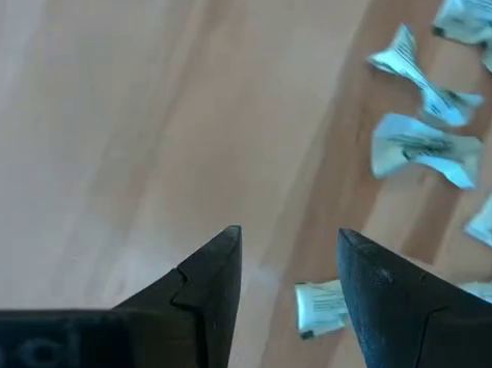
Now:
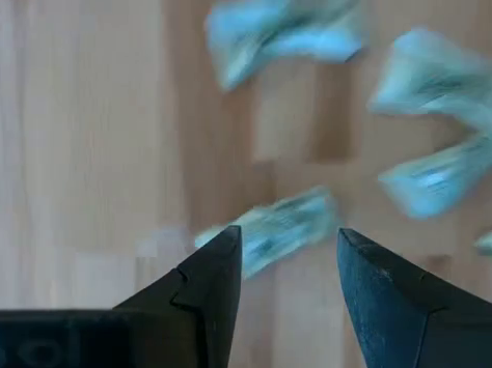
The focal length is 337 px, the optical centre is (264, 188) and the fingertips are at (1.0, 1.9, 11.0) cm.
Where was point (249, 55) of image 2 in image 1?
[396, 158]
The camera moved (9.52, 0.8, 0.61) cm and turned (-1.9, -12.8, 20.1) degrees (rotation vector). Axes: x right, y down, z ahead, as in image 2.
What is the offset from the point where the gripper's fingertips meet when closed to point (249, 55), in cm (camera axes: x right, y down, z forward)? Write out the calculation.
Match in image 1: (396, 158)
Lens distortion: small
With the camera's turn undone = (396, 158) rotated by (1.9, 12.8, -20.1) degrees = (468, 79)
Disparity in x = 468 - 249 = 219 px
Pixels from centre = 468 - 264 = 204 px
Depth = (focal length * move right - pixels from centre * move ahead) / disparity = (337 * 9.52 - 204 * 0.61) / 219 = (3208.24 - 124.44) / 219 = 3083.8 / 219 = 14.1 cm
Right of the camera = (x - centre x) * depth / focal length = (249 - 264) * 14.1 / 337 = -0.6 cm
Down from the camera = (y - centre y) * depth / focal length = (55 - 188) * 14.1 / 337 = -5.6 cm
Offset = (right, down, depth) - fingertips = (-0.6, -5.6, 14.1) - (1.0, 1.9, 11.0) = (-1.6, -7.5, 3.1) cm
Between the fingers? no
